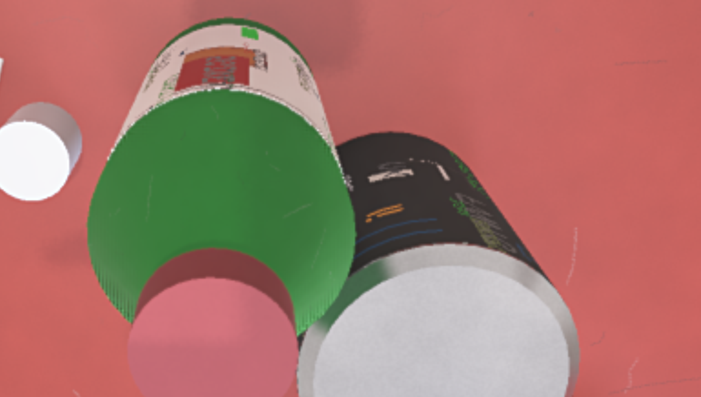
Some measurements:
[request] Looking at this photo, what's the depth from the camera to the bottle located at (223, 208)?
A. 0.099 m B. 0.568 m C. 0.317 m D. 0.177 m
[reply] D
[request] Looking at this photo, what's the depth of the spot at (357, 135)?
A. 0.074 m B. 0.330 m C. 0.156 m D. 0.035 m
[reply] B
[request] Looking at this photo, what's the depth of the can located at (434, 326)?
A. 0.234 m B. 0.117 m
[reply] A
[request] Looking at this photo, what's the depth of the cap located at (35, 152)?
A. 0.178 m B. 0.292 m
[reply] B
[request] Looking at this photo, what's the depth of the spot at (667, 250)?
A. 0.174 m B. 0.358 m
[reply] B
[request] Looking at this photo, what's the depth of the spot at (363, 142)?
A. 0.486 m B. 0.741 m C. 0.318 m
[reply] C
